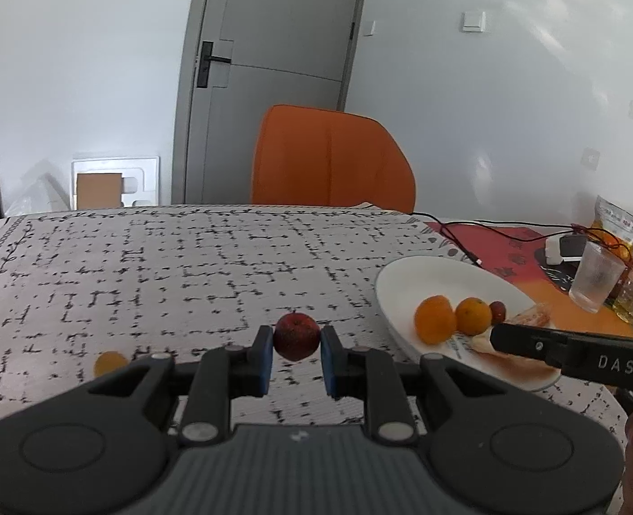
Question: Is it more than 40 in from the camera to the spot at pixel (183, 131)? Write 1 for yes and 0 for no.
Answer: 1

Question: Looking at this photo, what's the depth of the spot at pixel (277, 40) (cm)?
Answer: 140.9

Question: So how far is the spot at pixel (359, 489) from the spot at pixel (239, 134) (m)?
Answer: 1.713

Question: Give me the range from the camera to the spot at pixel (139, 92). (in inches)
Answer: 50.1

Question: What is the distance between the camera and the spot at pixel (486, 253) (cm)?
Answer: 55.6

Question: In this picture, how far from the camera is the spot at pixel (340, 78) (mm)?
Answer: 1638

